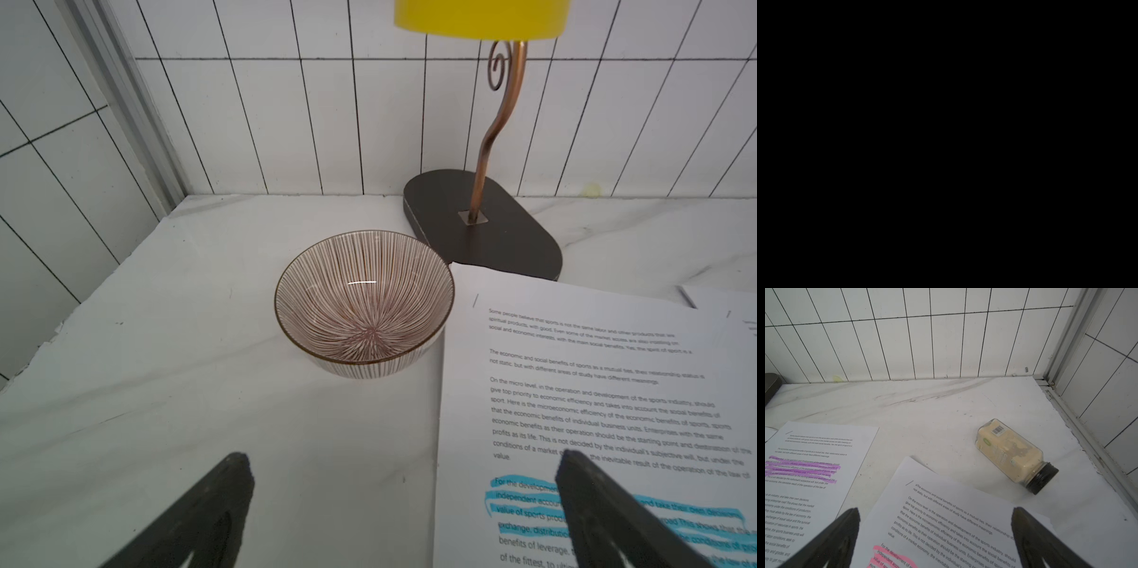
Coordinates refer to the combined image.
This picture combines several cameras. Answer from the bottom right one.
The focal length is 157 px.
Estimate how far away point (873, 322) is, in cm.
37.9
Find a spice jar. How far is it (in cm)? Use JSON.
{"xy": [1016, 455], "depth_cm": 20.6}
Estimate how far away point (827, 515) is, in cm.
21.2
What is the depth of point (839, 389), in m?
0.43
